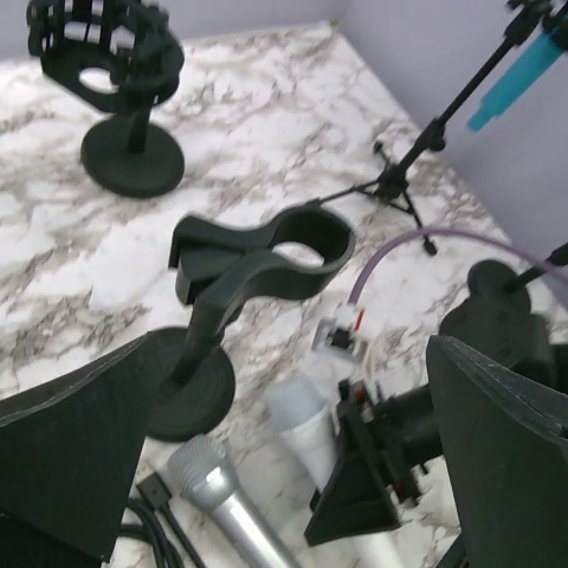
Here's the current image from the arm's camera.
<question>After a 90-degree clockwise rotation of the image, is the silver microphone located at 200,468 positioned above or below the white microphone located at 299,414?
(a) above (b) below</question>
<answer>a</answer>
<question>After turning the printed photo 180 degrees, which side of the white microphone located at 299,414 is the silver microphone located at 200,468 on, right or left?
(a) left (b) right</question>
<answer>b</answer>
